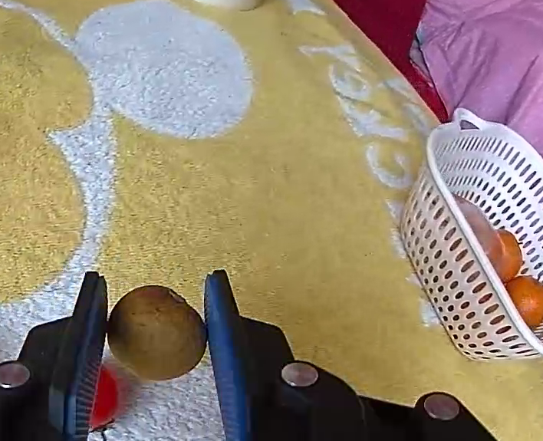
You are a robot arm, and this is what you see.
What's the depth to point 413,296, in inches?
Roughly 11.6 in.
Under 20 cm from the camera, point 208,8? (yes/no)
No
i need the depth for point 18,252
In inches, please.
The depth is 7.7 in.
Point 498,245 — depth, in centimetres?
The camera is 28.7 cm from point 498,245.
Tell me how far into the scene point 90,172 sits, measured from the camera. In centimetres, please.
Approximately 23.8 cm.
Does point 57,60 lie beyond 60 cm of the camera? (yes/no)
No
